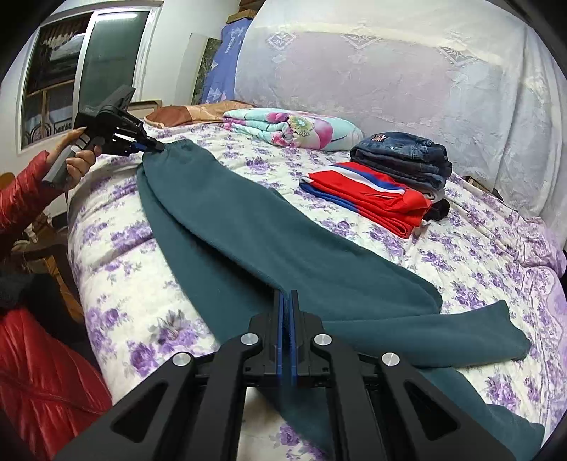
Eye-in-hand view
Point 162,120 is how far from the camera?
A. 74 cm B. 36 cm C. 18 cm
A
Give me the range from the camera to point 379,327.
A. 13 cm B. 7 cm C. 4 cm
A
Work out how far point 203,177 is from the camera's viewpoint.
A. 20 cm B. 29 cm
B
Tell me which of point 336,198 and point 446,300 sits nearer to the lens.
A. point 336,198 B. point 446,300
B
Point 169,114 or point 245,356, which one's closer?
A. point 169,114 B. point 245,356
B
